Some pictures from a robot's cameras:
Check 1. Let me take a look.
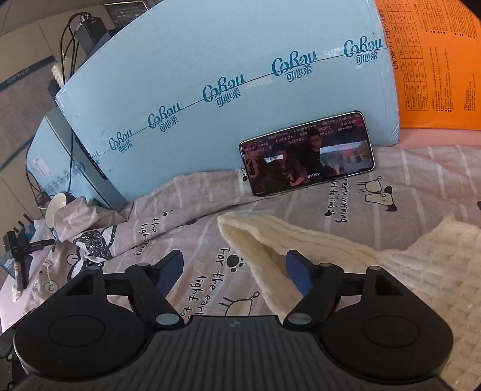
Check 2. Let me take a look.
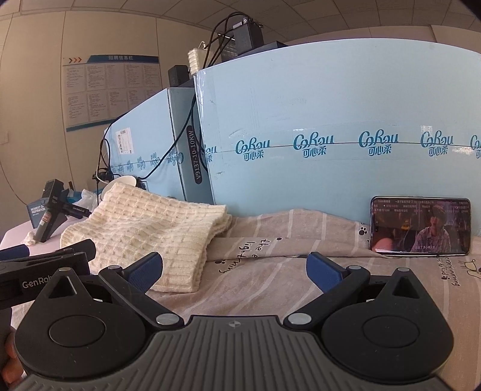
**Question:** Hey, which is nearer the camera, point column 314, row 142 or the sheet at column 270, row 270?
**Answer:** sheet at column 270, row 270

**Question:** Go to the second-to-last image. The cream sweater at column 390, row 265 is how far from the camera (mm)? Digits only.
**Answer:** 134

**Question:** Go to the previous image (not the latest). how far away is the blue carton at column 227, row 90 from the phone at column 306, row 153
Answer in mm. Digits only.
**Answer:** 116

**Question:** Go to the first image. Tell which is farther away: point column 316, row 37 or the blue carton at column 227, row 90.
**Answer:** blue carton at column 227, row 90

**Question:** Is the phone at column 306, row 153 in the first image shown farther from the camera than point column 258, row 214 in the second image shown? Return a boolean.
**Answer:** False

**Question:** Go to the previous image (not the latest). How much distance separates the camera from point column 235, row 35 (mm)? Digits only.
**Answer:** 190

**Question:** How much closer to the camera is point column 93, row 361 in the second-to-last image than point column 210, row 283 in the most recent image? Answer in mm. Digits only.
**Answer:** 190

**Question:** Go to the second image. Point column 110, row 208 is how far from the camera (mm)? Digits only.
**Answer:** 341

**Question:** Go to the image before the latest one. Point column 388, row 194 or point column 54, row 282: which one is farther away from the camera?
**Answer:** point column 54, row 282

